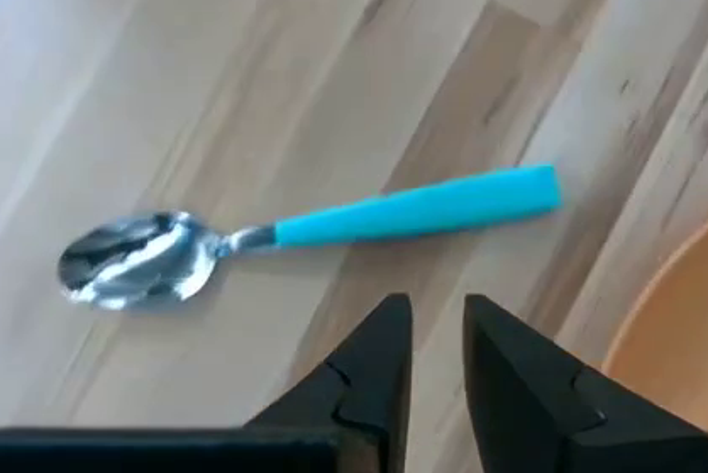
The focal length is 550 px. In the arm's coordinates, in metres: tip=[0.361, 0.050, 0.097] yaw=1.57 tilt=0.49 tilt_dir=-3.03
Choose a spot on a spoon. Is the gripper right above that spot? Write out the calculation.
Spoon: at (138, 265)
Going straight down, the gripper lands at: (439, 313)
Error right in the image ≈ -0.121 m
Error up in the image ≈ 0.020 m
Image right, in the arm's axes = (cos(yaw), sin(yaw)) = (cos(1.57), sin(1.57)) = (0.001, 1.000)
Image up, in the arm's axes = (-sin(yaw), cos(yaw)) = (-1.000, 0.001)
Move = error right × image right + error up × image up = -0.121 × (0.001, 1.000) + 0.020 × (-1.000, 0.001) = (-0.020, -0.121) m
New position = tip + move = (0.361, 0.050) + (-0.020, -0.121) = (0.341, -0.071) m
Distance to move = √((-0.020)² + (-0.121)²) = 0.123 m
Lined up (within 0.02 m)? 0.123 ≥ 0.02, so no
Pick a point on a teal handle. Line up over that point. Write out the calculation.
Teal handle: at (505, 195)
Going straight down, the gripper lands at: (439, 313)
Error right in the image ≈ 0.026 m
Error up in the image ≈ 0.045 m
Image right, in the arm's axes = (cos(yaw), sin(yaw)) = (cos(1.57), sin(1.57)) = (0.001, 1.000)
Image up, in the arm's axes = (-sin(yaw), cos(yaw)) = (-1.000, 0.001)
Move = error right × image right + error up × image up = 0.026 × (0.001, 1.000) + 0.045 × (-1.000, 0.001) = (-0.045, 0.026) m
New position = tip + move = (0.361, 0.050) + (-0.045, 0.026) = (0.316, 0.076) m
Distance to move = √((-0.045)² + 0.026²) = 0.052 m
Lined up to begin with (within 0.02 m)? 0.052 ≥ 0.02, so no
